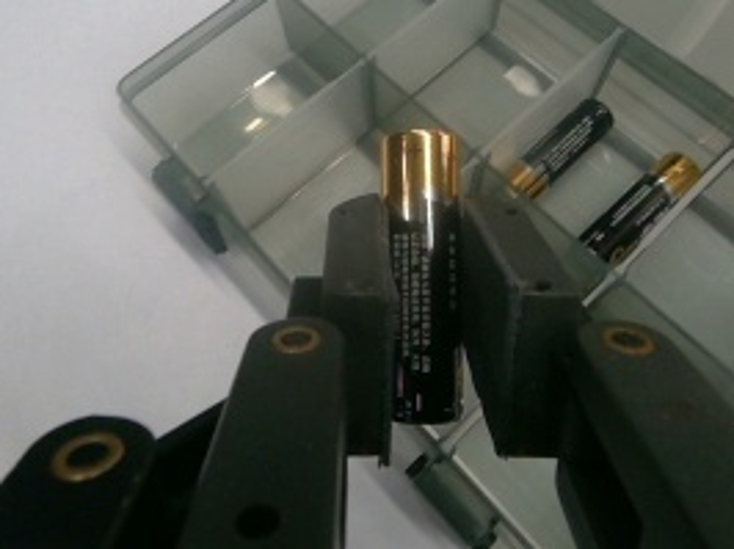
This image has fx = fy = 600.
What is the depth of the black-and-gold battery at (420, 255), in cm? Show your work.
Real span ≈ 5.1 cm
Endpoints: (420, 131), (420, 423)
Span in the image = 423 - 131 = 292 px
Distance = focal length · real span / span in the image = 600 · 5.1 / 292 = 10.5 cm
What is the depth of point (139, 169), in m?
0.224
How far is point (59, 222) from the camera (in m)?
0.218
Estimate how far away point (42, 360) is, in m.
0.198
